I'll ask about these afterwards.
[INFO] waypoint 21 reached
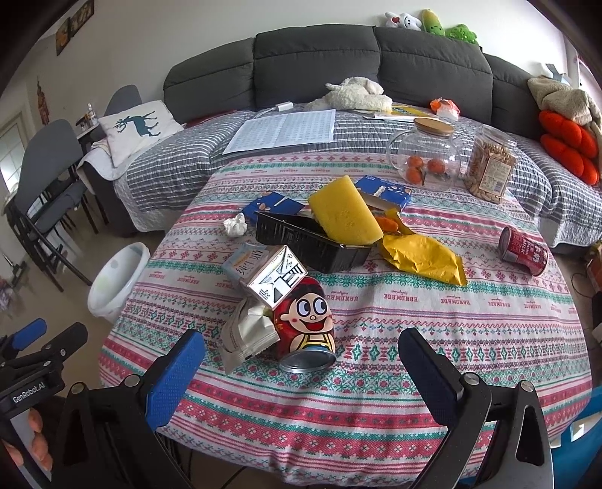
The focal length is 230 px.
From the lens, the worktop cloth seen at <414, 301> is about 0.24 m away.
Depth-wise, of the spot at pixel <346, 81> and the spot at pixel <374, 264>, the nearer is the spot at pixel <374, 264>.
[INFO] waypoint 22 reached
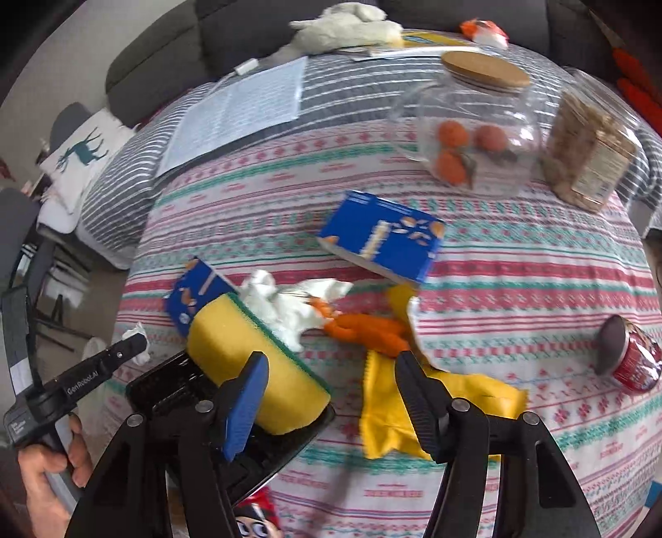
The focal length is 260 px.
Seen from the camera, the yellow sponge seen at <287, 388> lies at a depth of 0.13 m.
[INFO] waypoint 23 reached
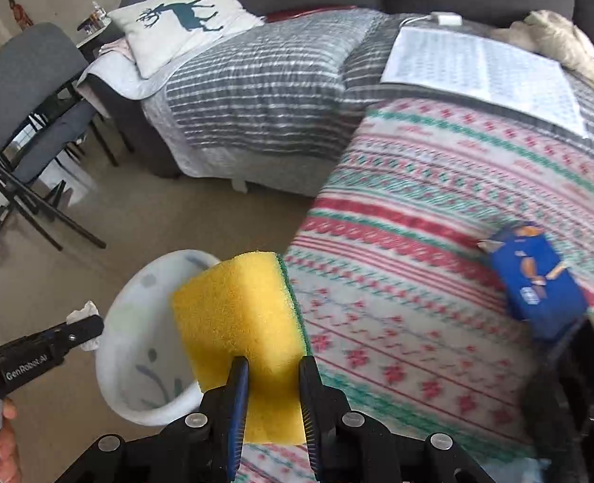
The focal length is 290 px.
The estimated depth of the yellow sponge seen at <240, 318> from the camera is 0.11 m.
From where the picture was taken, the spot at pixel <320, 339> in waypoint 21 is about 0.18 m away.
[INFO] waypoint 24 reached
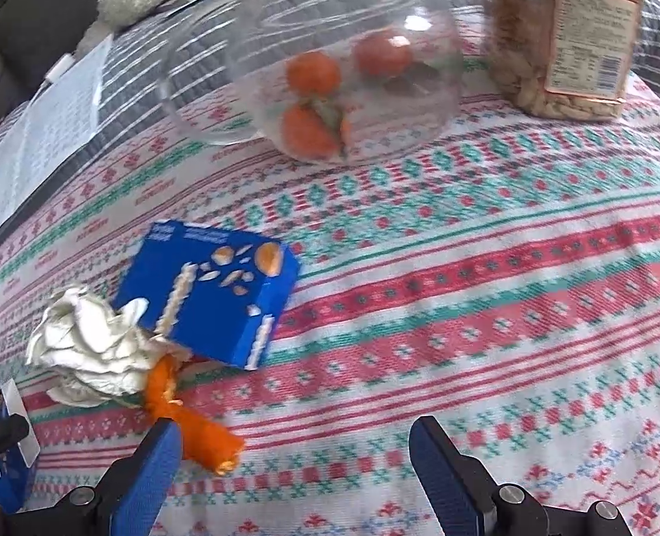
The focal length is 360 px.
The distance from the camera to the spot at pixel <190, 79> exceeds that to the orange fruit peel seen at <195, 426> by 0.15 m.
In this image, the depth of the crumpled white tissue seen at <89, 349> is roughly 0.14 m.
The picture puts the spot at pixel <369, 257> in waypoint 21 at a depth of 0.29 m.
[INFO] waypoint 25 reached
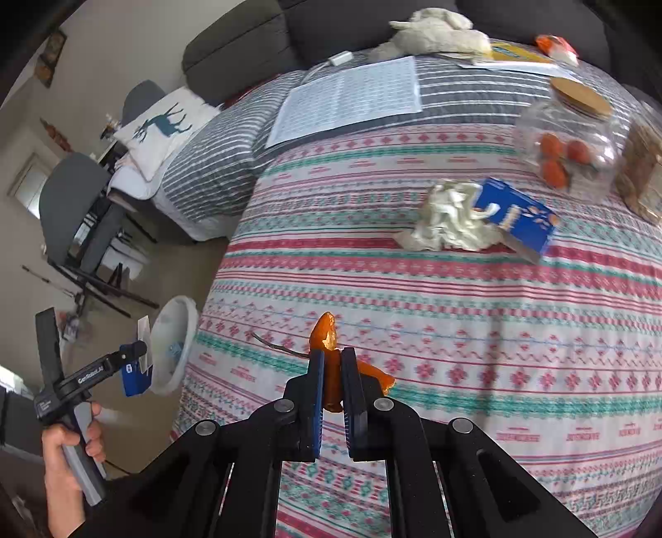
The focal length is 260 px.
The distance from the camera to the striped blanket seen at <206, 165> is 0.54 m.
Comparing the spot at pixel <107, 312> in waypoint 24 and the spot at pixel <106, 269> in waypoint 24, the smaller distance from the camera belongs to the spot at pixel <107, 312> in waypoint 24.
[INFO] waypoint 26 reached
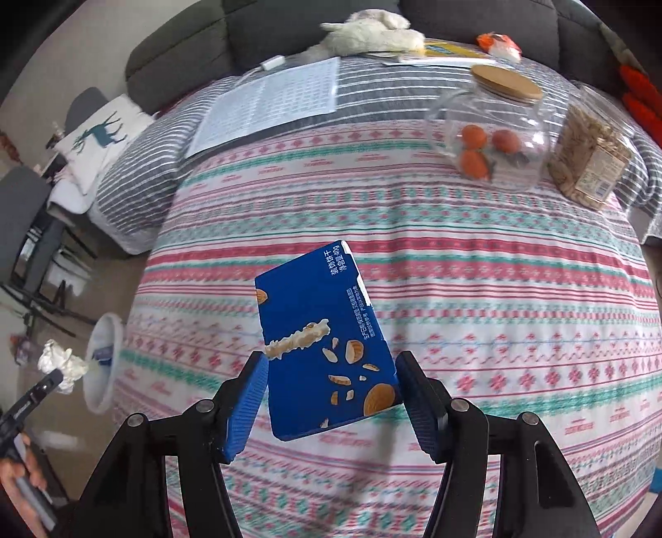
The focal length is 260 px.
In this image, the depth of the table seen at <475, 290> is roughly 0.19 m.
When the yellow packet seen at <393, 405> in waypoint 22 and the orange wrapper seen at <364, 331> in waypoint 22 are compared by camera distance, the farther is the orange wrapper.
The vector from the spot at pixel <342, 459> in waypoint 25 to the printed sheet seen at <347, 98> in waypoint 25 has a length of 0.52 m.
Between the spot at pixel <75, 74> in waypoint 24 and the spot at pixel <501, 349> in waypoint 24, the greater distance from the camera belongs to the spot at pixel <75, 74> in waypoint 24.
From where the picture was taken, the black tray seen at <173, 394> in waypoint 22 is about 0.13 m away.
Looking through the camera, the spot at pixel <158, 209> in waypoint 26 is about 0.53 m away.
